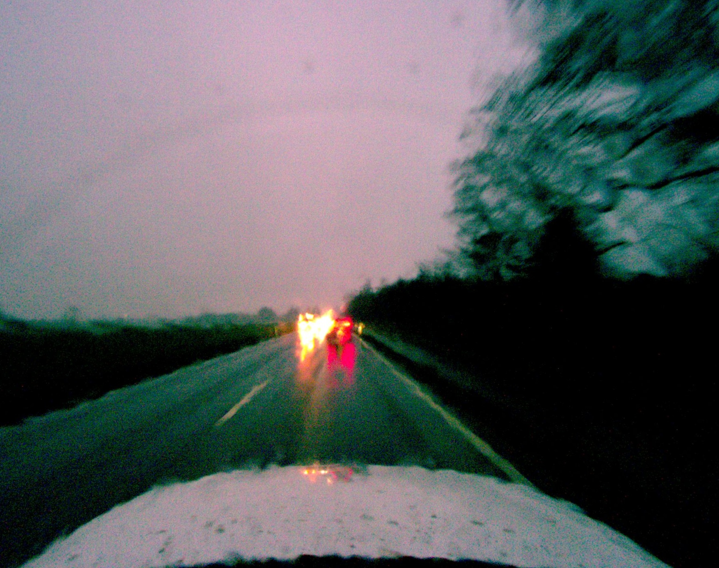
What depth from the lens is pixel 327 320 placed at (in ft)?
82.9

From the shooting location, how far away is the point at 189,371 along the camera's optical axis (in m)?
12.8

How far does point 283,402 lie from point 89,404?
4.31 meters

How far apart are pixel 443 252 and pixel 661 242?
2452 centimetres

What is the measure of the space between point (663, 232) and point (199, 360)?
17242 millimetres

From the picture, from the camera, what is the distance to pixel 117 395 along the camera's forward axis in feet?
28.5

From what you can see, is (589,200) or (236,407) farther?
(589,200)

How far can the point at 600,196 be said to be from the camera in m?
8.38

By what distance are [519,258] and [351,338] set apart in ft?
44.1

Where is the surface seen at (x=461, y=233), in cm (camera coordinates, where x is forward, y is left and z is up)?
(1501, -372, 179)

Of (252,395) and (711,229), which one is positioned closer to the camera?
(252,395)

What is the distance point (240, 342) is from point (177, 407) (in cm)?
1982

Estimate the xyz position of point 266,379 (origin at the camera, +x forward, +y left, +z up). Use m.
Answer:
(9.62, 2.32, -2.34)

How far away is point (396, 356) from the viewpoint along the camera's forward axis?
15.6 meters

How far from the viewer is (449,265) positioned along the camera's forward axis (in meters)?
35.0

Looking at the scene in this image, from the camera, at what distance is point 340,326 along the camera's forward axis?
2535 cm

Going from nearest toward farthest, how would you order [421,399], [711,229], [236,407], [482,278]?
[236,407], [421,399], [711,229], [482,278]

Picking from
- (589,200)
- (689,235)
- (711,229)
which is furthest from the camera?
(689,235)

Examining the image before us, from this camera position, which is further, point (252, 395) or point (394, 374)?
point (394, 374)

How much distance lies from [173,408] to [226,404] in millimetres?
908

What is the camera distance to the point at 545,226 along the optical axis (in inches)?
457

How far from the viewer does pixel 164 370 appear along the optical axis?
1385 centimetres

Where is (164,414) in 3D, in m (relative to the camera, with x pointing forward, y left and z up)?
(6.18, 3.23, -2.12)
